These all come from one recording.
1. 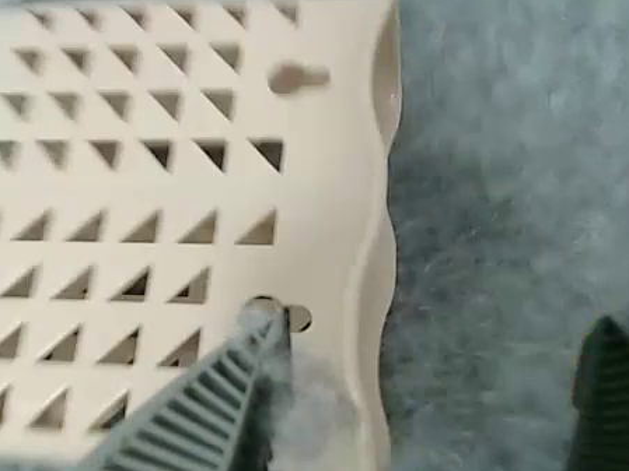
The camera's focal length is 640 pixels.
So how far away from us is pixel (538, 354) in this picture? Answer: Around 18.6 centimetres.
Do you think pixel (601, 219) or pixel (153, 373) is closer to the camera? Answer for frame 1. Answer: Pixel (153, 373).
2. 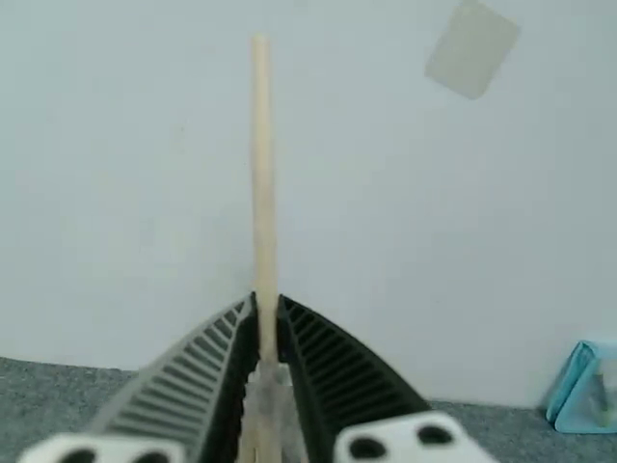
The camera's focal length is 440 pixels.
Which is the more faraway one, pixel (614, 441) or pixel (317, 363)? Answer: Pixel (614, 441).
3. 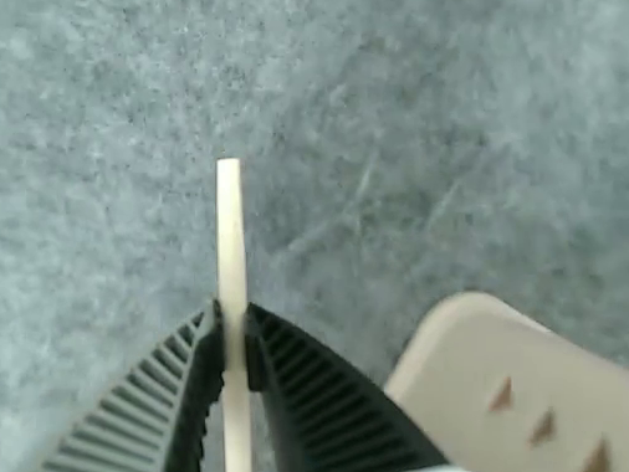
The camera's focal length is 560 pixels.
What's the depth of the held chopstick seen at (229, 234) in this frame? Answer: Around 14.2 centimetres.
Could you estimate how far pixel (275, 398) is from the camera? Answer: Around 10.2 centimetres.
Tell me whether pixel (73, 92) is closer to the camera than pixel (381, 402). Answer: No.
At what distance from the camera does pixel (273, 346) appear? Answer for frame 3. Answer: Around 11.7 centimetres.
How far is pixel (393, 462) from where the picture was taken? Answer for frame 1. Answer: Around 18.8 centimetres.
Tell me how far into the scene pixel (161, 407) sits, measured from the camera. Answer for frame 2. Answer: Around 8.3 centimetres.
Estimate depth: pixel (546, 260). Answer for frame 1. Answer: Around 18.9 centimetres.
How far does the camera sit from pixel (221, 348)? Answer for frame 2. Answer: Around 10.0 centimetres.
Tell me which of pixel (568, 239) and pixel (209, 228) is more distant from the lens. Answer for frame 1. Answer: Pixel (568, 239).
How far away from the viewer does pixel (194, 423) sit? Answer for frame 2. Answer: Around 7.9 centimetres.
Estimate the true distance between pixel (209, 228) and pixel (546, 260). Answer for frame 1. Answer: Around 10.0 centimetres.
